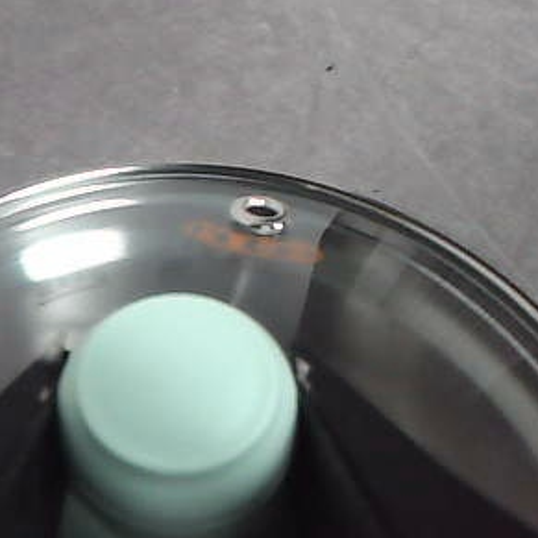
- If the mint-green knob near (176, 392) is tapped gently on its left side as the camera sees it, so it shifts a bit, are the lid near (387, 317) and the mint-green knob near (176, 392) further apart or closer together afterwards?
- closer together
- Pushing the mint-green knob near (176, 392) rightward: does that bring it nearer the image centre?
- yes
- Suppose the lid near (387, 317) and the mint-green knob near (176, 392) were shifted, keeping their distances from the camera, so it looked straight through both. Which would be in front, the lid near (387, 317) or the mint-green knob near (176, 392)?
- the mint-green knob
